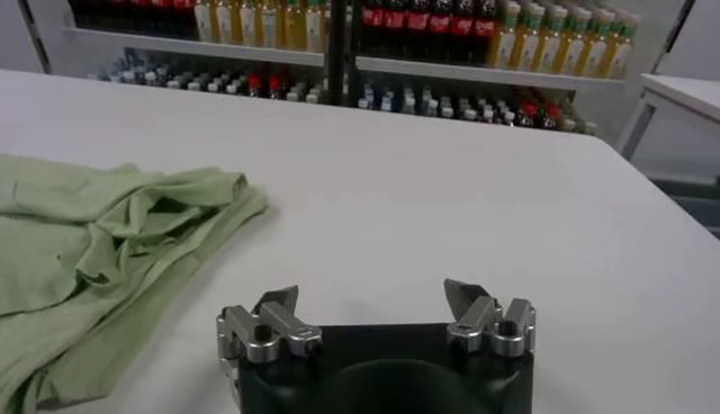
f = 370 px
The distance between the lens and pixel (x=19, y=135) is 44.3 cm.
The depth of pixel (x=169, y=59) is 148.3 cm.
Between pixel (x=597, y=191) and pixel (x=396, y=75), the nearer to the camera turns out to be pixel (x=597, y=191).
